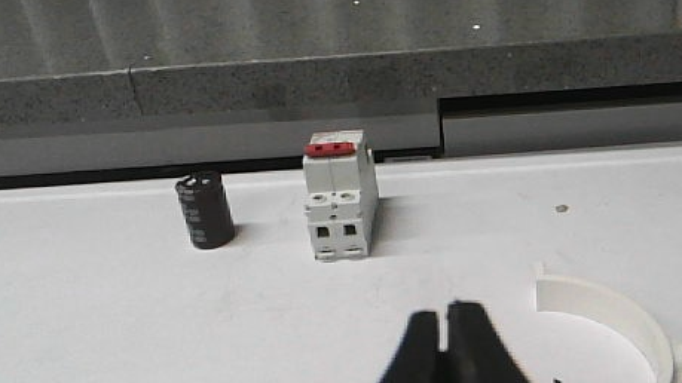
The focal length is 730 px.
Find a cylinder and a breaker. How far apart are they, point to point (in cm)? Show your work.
Cylinder: at (201, 195), depth ≈ 48.7 cm
Breaker: at (336, 162), depth ≈ 46.3 cm
Gap across the image ≈ 9.5 cm
Depth gap = 48.7 - 46.3 = 2.4 cm
Total distance = sqrt(gap across the image^2 + depth gap^2) = sqrt(9.5^2 + 2.4^2) = 9.8 cm
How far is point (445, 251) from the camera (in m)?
0.48
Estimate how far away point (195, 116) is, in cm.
58.6
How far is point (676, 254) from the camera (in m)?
0.45
